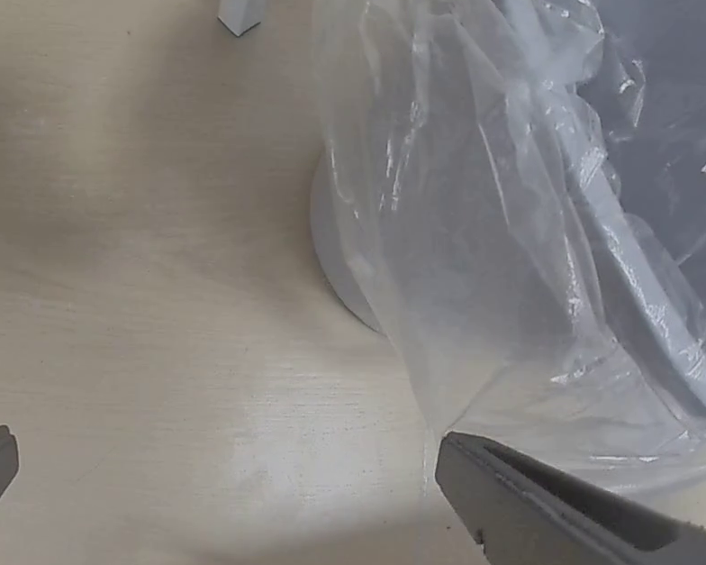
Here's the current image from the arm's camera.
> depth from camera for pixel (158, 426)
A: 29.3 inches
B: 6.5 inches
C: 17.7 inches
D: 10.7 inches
D
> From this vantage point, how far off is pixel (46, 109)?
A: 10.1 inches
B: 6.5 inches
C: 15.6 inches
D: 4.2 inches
A
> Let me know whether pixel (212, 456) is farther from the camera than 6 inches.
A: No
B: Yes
B
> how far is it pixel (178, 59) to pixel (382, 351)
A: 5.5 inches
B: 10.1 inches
B
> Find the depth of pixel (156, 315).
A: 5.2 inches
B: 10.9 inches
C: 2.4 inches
B
